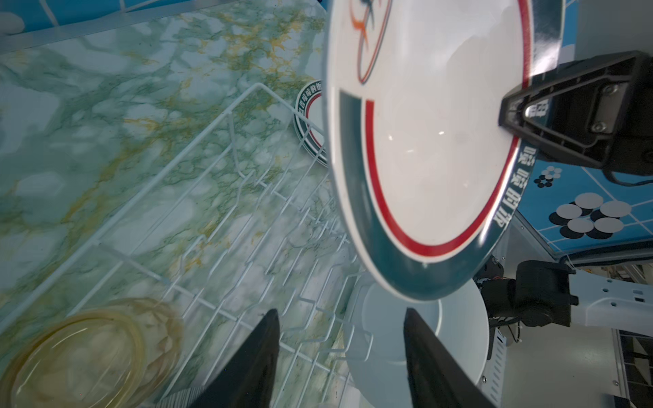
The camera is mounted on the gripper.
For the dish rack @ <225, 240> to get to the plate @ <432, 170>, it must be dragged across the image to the right.
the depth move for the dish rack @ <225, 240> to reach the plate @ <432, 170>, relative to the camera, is closer
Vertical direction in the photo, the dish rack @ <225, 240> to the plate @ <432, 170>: up.
